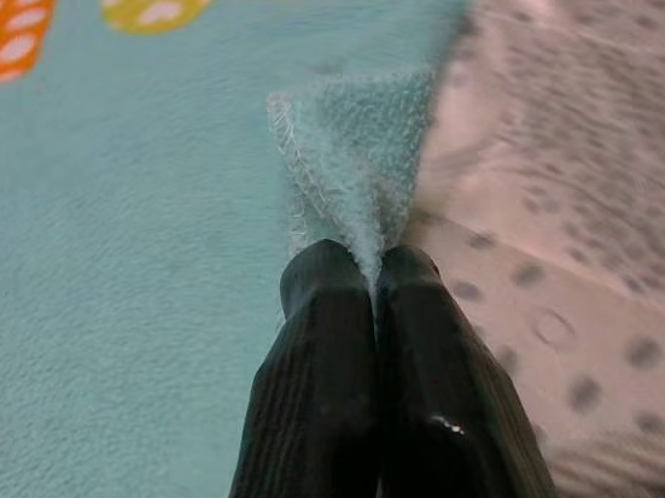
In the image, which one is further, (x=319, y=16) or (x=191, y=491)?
(x=319, y=16)

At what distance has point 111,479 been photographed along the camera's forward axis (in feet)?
0.352

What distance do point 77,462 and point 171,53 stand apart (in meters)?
0.152

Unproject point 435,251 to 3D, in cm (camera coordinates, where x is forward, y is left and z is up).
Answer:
(12.7, -2.6, -0.1)

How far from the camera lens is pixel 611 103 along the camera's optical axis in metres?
0.151

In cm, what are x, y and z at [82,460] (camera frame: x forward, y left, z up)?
(11.1, 5.7, -4.8)

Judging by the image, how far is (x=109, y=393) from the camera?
11.8 cm

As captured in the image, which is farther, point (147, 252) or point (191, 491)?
point (147, 252)

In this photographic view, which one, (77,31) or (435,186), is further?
(77,31)

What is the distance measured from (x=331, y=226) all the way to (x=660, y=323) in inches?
3.04

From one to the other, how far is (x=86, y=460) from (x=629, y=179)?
0.502ft

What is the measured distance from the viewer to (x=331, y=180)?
0.410 feet

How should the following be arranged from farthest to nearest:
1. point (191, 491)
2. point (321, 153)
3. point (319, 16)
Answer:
point (319, 16) > point (321, 153) > point (191, 491)

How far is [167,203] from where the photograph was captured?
0.483 feet

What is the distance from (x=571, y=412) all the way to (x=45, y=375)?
124 mm

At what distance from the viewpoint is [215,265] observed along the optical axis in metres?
0.131

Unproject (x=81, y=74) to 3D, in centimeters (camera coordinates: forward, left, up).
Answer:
(20.0, 10.3, 7.2)

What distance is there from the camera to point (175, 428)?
0.111 m

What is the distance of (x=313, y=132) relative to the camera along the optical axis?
0.141 meters

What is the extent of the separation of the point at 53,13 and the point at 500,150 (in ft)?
0.732

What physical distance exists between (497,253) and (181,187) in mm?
93

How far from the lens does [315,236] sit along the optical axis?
0.417 feet

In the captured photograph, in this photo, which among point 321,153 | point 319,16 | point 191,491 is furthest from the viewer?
point 319,16
